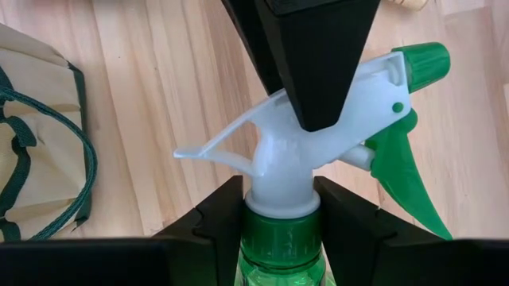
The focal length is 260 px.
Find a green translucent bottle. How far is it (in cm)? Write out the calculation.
Position in the image: (281, 261)
Endpoints: (241, 247), (320, 247)
Size in the image = 320 - 241 = 79 px
True size ≈ 2.8 cm
Distance from the camera = focal length · true size / size in the image = 260 · 2.8 / 79 = 9.2 cm
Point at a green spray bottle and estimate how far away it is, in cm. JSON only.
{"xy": [364, 141], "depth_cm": 9.6}
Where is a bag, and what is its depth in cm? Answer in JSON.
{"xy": [48, 160], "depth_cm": 20.8}
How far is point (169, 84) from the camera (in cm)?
26.9
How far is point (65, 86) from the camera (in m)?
0.243
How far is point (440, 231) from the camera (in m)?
0.103
